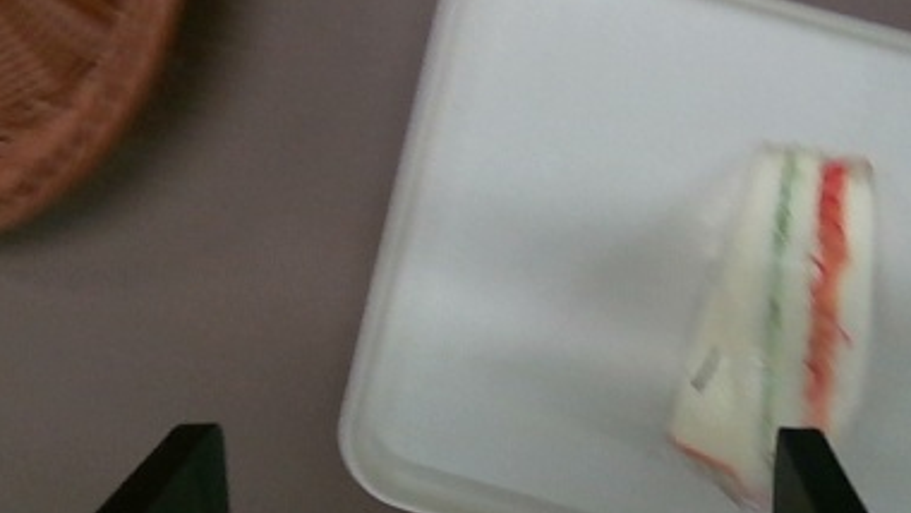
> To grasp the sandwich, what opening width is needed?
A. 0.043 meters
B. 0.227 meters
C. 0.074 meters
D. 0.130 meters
C
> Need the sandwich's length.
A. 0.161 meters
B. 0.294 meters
A
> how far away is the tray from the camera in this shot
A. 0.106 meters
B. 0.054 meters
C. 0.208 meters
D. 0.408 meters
D
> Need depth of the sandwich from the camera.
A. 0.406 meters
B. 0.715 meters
A
